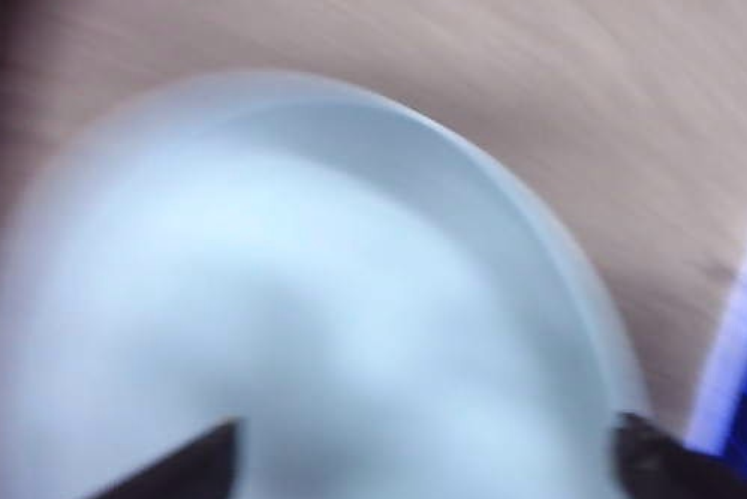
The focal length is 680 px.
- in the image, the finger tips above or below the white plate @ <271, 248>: below
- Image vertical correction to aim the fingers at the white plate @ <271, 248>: up
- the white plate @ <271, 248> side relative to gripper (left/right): left
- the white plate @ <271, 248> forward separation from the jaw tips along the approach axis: 9 centimetres
